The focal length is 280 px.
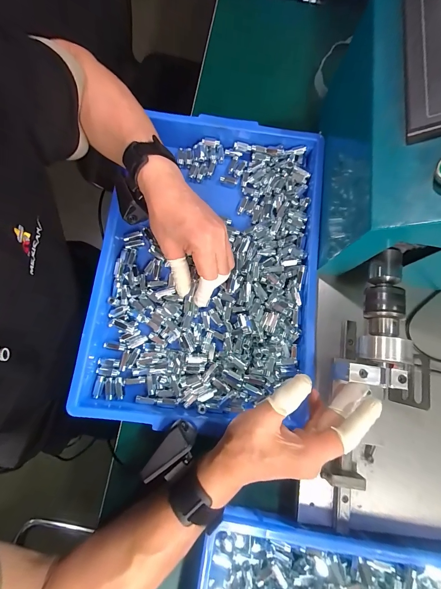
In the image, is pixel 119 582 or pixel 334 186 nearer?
pixel 119 582

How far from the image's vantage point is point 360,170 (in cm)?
42.5

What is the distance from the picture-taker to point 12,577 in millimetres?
250

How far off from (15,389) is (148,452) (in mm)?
174

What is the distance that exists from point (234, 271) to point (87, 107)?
270 mm

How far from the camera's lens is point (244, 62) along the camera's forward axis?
28.42 inches

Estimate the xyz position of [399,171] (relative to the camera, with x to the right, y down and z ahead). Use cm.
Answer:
(16.3, -11.2, 25.2)

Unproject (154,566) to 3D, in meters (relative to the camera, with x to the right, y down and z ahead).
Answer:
(-0.061, 0.252, 0.257)

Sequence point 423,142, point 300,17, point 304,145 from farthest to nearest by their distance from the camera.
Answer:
point 300,17, point 304,145, point 423,142

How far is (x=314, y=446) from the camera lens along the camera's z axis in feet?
0.814

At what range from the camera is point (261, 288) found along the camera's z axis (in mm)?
387

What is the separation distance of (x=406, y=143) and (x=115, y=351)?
0.395 meters

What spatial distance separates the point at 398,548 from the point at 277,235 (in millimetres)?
394

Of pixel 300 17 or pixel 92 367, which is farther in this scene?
pixel 300 17

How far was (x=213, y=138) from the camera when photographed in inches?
16.72

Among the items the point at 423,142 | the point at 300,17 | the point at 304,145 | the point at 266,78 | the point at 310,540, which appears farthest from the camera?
the point at 266,78

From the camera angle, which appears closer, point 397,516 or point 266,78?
point 397,516

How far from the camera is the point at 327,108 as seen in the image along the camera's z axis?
2.384ft

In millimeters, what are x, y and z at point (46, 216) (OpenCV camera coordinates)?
(-190, -86, 303)

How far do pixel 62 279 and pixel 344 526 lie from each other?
1.449 ft

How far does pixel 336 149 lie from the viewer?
42.2 cm

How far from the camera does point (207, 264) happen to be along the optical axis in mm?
296

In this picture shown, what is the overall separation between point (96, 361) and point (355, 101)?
0.808m
